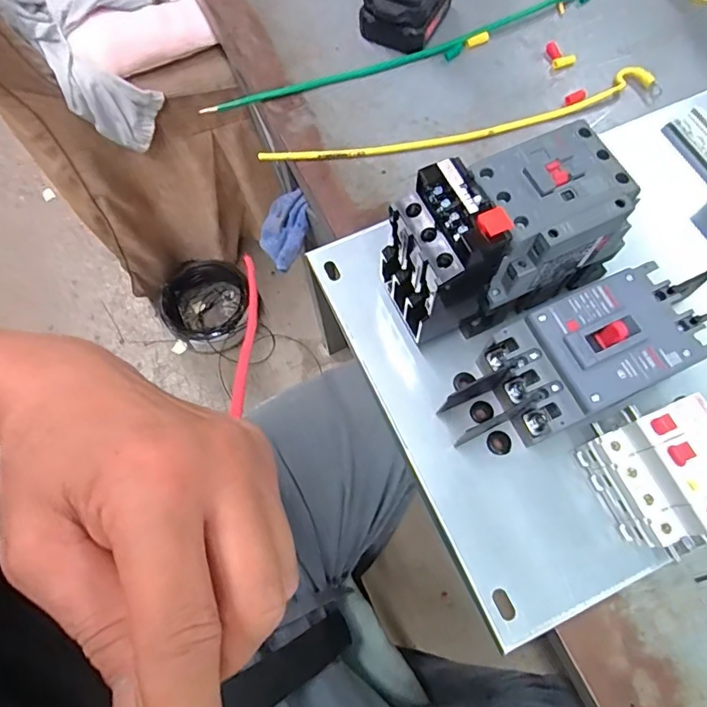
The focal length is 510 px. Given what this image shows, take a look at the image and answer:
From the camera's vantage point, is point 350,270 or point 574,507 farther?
point 350,270

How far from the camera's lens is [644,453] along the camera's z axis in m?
0.322

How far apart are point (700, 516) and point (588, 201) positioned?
0.195 m

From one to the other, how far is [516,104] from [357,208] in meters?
0.199

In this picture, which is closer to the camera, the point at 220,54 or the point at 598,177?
the point at 598,177

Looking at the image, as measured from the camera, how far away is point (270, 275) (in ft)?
3.831

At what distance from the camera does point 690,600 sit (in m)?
0.337

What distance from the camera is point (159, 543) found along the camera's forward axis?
141 millimetres

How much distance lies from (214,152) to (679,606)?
901mm

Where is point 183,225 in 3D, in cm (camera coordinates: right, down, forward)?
(-34.9, -26.3, 104.0)

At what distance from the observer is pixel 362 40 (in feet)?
1.746

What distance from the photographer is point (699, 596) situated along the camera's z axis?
33.7cm

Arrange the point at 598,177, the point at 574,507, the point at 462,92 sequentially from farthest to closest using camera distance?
the point at 462,92 → the point at 574,507 → the point at 598,177

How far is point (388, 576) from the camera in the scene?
0.949 meters

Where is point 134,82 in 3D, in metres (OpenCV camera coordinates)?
(-0.324, -0.401, 0.747)

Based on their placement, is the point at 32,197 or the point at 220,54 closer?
the point at 220,54

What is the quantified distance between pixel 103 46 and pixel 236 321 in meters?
0.505

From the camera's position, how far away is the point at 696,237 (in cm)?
47.3

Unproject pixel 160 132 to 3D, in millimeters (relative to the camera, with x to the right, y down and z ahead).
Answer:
(-314, -360, 824)

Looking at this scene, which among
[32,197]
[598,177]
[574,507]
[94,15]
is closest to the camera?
[598,177]

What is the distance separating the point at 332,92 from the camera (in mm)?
508

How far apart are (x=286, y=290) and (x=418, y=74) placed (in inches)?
28.78

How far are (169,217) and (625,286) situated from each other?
899 millimetres
